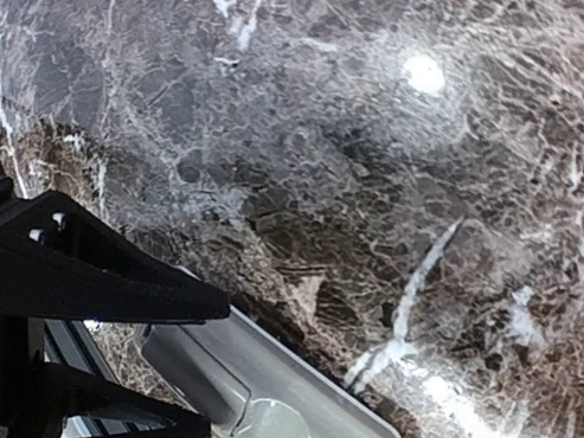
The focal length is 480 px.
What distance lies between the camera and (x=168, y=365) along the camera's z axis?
7.12 inches

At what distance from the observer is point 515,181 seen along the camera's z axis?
135 mm

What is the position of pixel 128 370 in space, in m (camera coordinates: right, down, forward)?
(-0.090, 0.082, 0.242)

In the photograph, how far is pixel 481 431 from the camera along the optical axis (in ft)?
0.44

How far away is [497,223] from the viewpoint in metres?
0.14

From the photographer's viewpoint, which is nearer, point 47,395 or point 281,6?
point 47,395

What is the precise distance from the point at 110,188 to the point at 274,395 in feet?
0.53

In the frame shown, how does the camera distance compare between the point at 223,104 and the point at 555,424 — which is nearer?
the point at 555,424

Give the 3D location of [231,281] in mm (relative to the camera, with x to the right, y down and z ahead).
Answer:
(-26, 26, 199)

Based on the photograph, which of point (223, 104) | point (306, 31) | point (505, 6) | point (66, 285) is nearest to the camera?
point (66, 285)

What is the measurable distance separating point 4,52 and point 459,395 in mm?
479

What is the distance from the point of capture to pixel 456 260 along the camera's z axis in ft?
0.47

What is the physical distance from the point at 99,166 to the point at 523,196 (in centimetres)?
22.8

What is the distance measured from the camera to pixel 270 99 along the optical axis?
0.19 m

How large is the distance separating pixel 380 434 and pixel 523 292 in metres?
0.07

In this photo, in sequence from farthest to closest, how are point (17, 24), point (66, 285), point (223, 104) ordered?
point (17, 24) → point (223, 104) → point (66, 285)

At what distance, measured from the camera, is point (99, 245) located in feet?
0.51

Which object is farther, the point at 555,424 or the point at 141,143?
the point at 141,143

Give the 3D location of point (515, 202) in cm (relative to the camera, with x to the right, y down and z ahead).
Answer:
(6.8, -0.6, 13.4)

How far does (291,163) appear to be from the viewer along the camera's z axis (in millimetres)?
184

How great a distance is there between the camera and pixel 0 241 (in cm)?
10.8

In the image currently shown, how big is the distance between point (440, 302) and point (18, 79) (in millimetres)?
388

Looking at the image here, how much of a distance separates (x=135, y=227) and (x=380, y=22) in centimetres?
15.8
